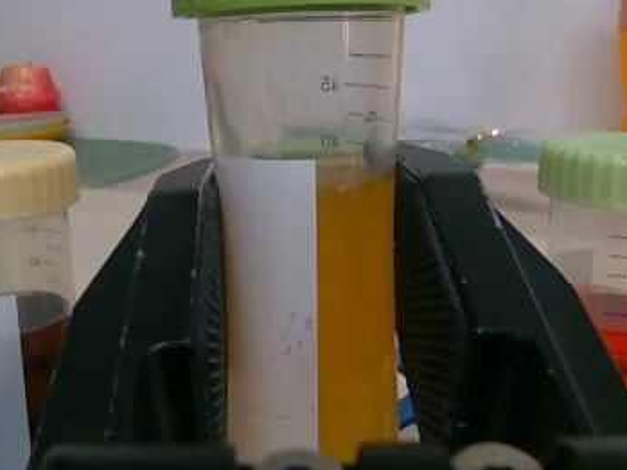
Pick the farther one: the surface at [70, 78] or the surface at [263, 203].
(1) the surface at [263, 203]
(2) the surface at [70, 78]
2
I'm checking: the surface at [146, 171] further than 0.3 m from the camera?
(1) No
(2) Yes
2
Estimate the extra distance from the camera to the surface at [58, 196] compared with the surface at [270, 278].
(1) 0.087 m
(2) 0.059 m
2
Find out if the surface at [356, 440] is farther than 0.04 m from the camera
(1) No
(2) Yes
2
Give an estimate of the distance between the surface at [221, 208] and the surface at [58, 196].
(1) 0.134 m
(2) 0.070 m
2
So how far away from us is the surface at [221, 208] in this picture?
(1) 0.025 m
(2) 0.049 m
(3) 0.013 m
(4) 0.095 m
4
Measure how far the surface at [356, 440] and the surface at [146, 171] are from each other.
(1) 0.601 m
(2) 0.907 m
1
